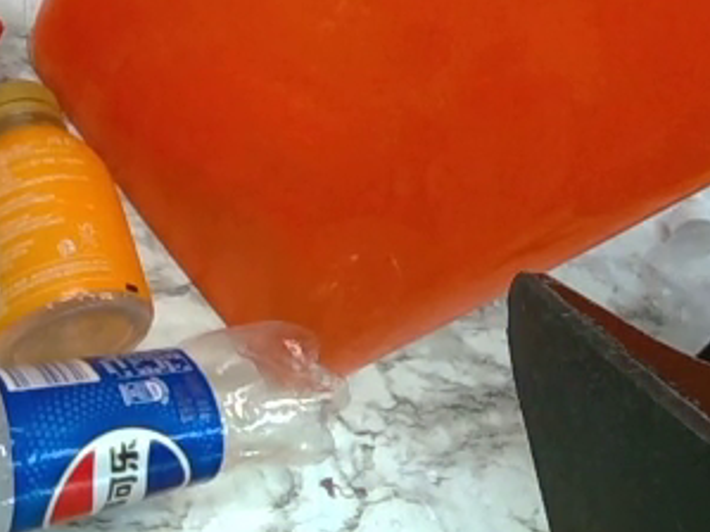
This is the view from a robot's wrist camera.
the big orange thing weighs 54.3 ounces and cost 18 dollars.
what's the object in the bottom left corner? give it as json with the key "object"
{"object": "pepsi bottle"}
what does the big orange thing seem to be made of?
it looks like it's made of smooth plastic.
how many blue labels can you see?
just one
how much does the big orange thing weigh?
it weighs 54.3 ounces.
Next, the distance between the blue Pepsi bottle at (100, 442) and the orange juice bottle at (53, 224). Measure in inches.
3.2 in
